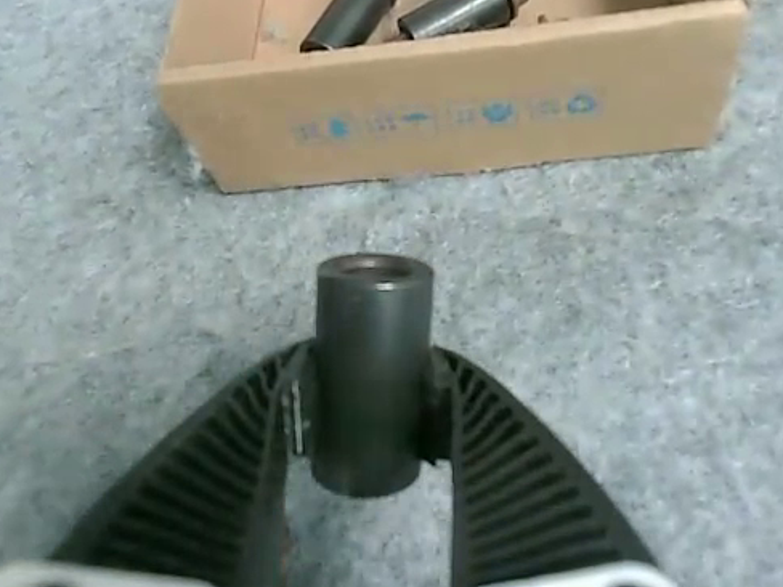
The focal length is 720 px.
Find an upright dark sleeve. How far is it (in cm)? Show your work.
Location: (368, 323)
Edge pixels: (367, 497), (377, 253)
Size in pixels = √((377 − 367)² + (497 − 253)²) = 244 px
Actual size ≈ 3.7 cm
Depth = focal length × actual size / size in pixels = 720 × 3.7 / 244 = 10.9 cm
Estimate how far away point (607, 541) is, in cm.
7.8
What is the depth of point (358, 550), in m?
0.166
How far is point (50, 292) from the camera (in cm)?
22.4
